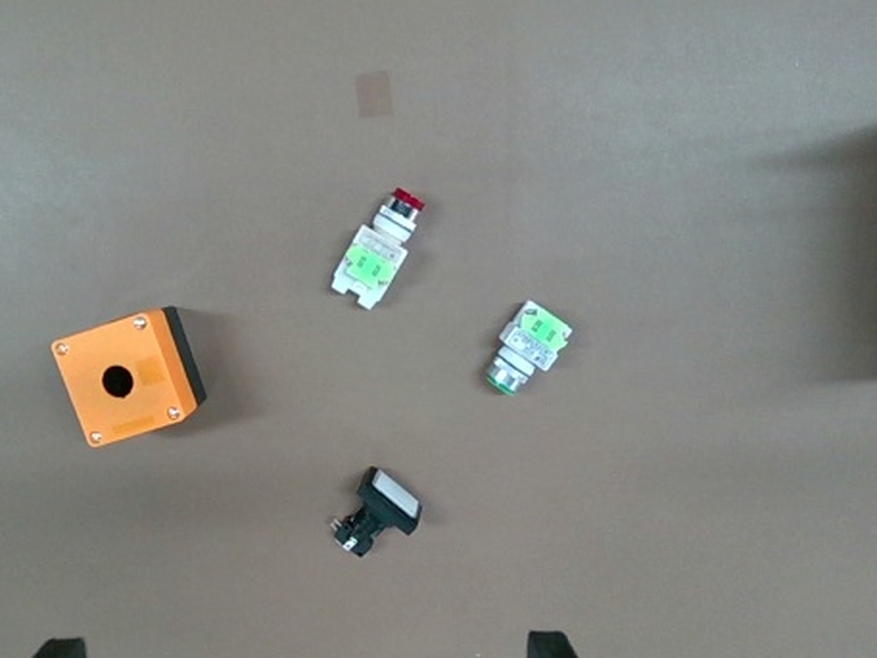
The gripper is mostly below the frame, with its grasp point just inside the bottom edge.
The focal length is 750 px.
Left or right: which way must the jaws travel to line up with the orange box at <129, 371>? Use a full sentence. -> Relative to the gripper, the orange box at <129, 371> is on the left.
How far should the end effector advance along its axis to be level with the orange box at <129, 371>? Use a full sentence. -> The fingertips would come level with the orange box at <129, 371> after a forward move of 0.33 m.
